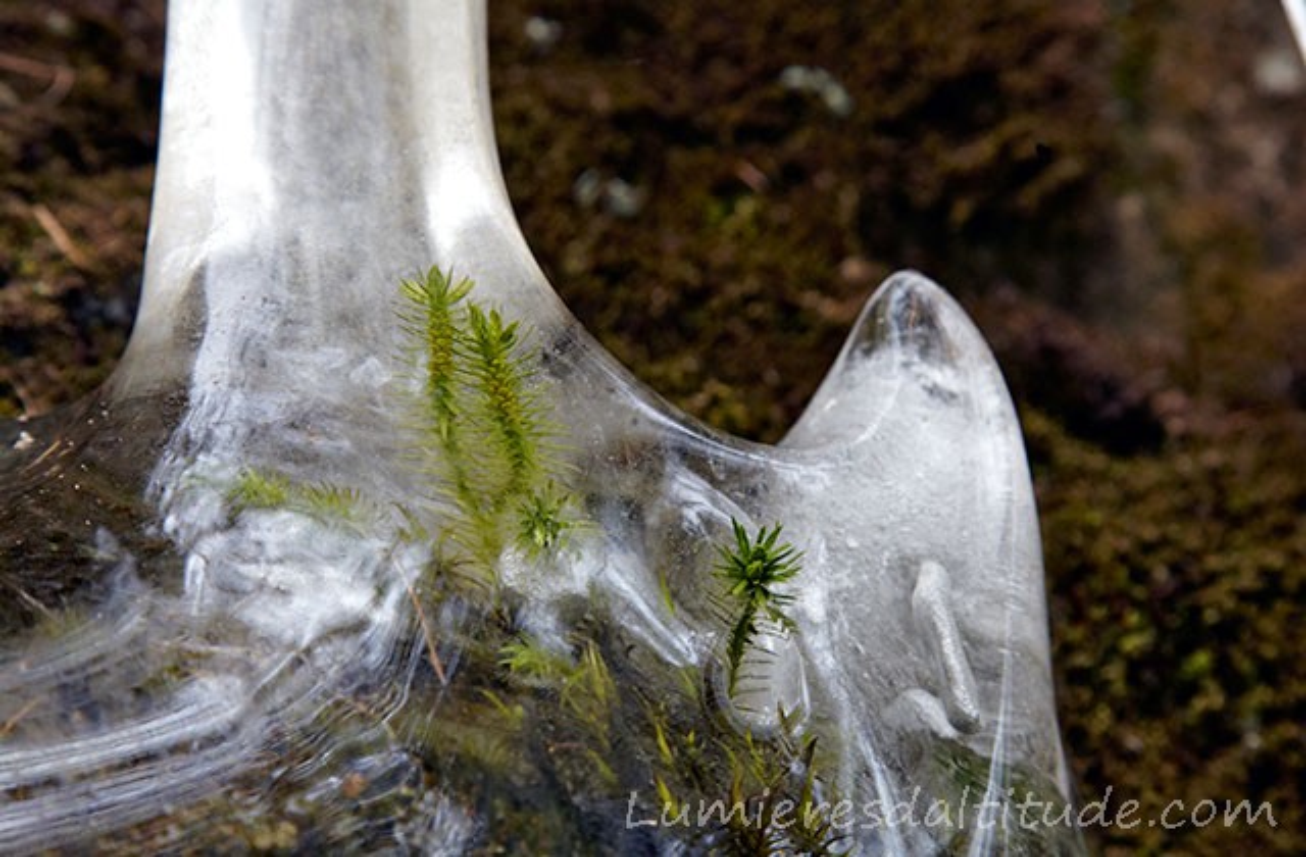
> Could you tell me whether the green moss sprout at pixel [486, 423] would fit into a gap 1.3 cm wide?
No.
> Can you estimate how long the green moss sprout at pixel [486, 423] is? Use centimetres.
My estimate is 6.1 cm.
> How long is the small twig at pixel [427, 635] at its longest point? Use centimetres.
I'd guess 2.1 cm.
